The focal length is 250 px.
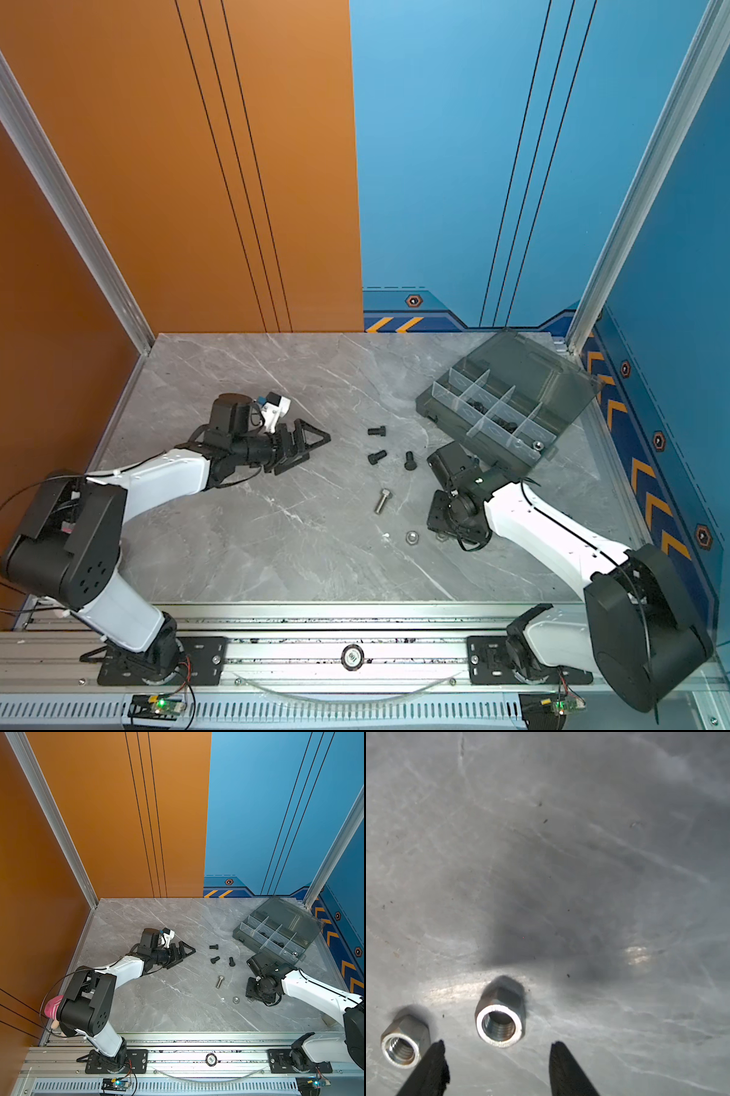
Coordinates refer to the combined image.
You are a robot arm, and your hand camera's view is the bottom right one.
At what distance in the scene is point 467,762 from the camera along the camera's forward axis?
3.90 inches

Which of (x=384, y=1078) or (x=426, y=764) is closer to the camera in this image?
(x=426, y=764)

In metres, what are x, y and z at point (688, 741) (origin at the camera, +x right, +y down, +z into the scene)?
(0.049, -0.059, 0.102)

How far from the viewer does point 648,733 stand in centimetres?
10.1

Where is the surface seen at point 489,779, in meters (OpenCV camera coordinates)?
(-0.025, -0.053, 0.101)

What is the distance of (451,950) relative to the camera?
120 mm

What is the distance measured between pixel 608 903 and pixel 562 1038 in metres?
0.071

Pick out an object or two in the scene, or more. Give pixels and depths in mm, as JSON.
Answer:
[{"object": "grey table", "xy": [648, 834], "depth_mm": 110}]

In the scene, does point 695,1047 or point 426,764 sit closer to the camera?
point 426,764

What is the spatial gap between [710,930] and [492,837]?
10.0 centimetres

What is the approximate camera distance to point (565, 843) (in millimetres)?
109

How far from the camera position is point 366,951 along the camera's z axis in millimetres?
118

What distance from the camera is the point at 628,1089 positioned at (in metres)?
0.142

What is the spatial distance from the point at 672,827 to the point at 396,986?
0.151 m

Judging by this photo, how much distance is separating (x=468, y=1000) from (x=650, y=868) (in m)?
0.106

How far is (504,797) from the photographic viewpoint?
10.3cm

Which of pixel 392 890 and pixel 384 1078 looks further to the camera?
pixel 384 1078

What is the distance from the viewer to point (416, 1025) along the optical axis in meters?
0.127
